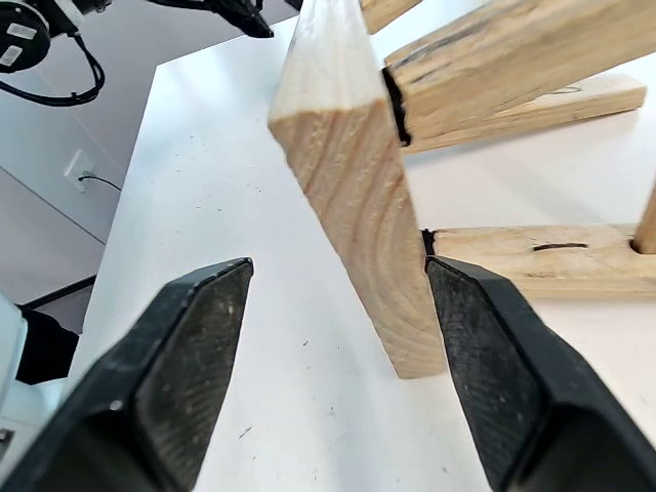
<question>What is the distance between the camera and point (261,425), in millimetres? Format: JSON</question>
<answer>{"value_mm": 163}</answer>
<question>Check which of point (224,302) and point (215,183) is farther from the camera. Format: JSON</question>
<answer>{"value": "point (215,183)"}</answer>
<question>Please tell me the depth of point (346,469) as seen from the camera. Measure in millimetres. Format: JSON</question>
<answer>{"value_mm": 141}</answer>
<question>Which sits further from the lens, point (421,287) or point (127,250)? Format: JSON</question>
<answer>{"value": "point (127,250)"}</answer>
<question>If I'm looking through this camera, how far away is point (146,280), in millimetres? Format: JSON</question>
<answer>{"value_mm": 267}</answer>
